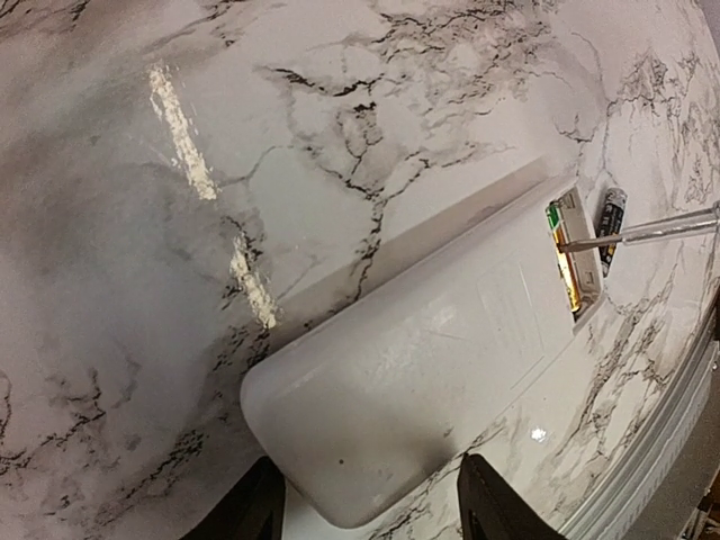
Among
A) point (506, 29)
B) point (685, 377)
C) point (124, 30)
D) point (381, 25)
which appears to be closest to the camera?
point (124, 30)

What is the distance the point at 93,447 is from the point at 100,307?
38mm

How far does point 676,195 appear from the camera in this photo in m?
0.20

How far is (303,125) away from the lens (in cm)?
9.1

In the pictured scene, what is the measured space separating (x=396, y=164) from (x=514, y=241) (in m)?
0.04

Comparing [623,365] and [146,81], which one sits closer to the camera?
[146,81]

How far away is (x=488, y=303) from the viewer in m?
0.10

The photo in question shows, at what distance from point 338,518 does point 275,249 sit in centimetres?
7.0

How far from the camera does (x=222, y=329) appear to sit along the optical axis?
8.7cm

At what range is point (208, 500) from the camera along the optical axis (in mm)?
88

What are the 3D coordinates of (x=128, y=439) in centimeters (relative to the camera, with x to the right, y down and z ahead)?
(-6.1, 4.1, 7.8)

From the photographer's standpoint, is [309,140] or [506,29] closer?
[309,140]

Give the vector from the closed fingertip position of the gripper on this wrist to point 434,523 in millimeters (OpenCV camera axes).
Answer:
(25, 41, 31)

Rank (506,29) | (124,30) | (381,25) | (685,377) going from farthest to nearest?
(685,377) > (506,29) > (381,25) > (124,30)

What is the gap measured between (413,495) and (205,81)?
0.14 metres

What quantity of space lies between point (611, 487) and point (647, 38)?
30.8cm

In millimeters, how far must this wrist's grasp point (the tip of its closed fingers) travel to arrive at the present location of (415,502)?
40

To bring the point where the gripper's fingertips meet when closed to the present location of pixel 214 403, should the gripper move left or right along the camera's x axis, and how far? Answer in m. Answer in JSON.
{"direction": "left", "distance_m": 0.040}

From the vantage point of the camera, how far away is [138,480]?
0.08 meters

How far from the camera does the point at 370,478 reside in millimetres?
85

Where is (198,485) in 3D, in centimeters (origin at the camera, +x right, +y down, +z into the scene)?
(-4.6, 5.7, 8.7)

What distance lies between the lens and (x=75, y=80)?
2.56 inches

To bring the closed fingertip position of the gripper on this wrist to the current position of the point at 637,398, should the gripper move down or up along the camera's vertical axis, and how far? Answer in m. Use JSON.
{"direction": "down", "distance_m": 0.023}

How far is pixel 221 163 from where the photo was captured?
0.08m

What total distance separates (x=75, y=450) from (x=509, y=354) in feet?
0.40

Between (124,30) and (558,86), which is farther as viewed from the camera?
(558,86)

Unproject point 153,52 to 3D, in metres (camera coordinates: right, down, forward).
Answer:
(-0.053, -0.056, 0.073)
